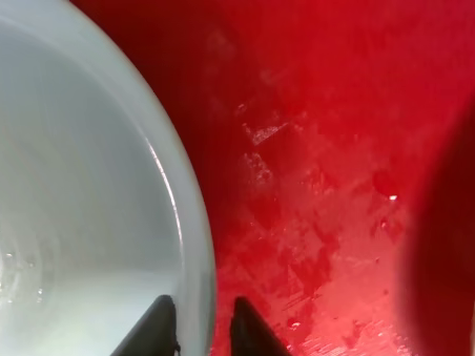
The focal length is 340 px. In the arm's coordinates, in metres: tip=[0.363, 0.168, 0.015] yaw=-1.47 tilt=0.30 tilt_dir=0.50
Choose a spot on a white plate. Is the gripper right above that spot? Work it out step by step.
White plate: pixel (39, 226)
Going straight down, the gripper lands at: (207, 285)
Offset right in the picture ≈ -0.057 m
Offset up in the picture ≈ 0.018 m
Picture right, in the arm's axes = (cos(yaw), sin(yaw)) = (cos(-1.47), sin(-1.47)) = (0.101, -0.995)
Picture up, in the arm's axes = (-sin(yaw), cos(yaw)) = (0.995, 0.101)
Move = offset right * picture right + offset up * picture up = -0.057 * (0.101, -0.995) + 0.018 * (0.995, 0.101) = (0.012, 0.059) m
Goal = tip + move = (0.363, 0.168) + (0.012, 0.059) = (0.375, 0.227) m
Distance to move = sqrt(0.012^2 + 0.059^2) = 0.060 m
Lined up (within 0.02 m)? 0.060 >= 0.02, so no
